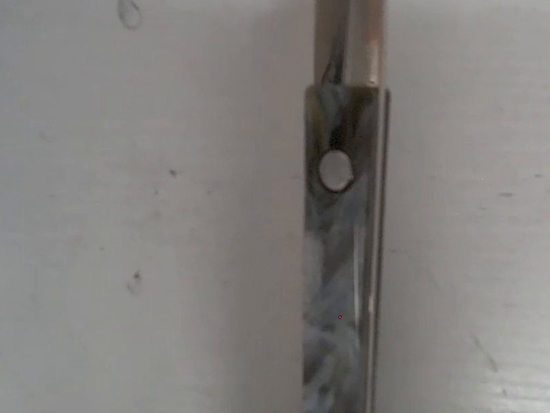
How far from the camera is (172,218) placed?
0.09 m

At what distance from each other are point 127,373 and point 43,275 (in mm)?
25

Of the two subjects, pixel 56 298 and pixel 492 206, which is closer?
pixel 492 206

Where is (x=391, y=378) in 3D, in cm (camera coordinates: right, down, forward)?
(2.4, 3.3, 8.9)

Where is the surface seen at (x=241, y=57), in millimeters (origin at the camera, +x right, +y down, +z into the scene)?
(-5, -25, 83)

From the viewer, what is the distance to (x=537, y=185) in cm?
7.5

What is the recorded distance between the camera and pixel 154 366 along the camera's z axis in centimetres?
9.8

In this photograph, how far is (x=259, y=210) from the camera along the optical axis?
0.288 ft

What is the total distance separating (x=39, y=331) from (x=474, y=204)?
90 millimetres

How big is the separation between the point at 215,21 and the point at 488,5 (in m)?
0.05

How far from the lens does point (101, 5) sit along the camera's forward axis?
0.09 m

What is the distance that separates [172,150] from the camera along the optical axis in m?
0.09

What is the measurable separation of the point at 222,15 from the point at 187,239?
1.54 inches

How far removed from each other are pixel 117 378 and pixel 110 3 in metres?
0.07

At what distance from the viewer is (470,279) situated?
8.2 centimetres

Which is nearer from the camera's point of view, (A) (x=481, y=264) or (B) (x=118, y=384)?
(A) (x=481, y=264)

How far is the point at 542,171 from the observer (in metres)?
0.07

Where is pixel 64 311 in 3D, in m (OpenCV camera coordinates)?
(-0.042, 0.020, 0.099)

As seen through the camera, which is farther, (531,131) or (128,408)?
(128,408)

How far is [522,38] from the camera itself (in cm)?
7.2
